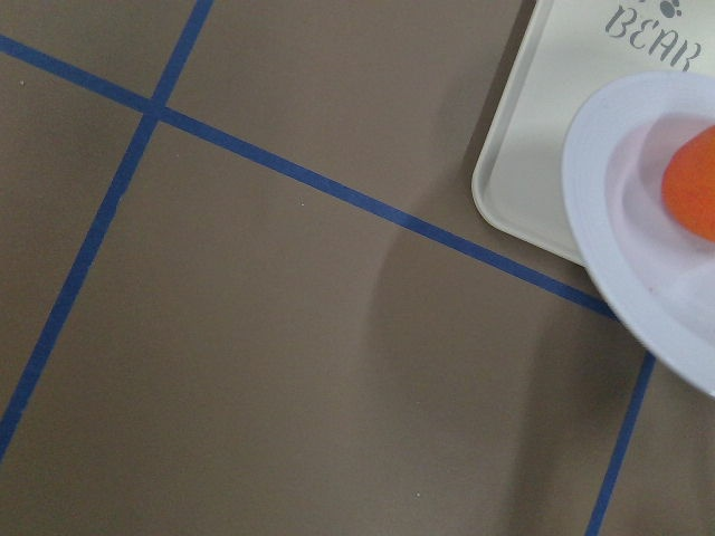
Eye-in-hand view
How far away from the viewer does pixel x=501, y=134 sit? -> 0.378 metres.
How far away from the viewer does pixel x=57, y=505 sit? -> 0.317 metres.
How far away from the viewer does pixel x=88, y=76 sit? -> 0.338 metres.
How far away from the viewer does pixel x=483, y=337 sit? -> 0.372 metres.
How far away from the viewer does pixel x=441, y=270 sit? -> 0.370 metres.
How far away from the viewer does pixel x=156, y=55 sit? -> 0.346 metres.
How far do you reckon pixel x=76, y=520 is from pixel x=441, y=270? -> 0.284 metres.
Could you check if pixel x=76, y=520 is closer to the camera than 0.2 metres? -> No.
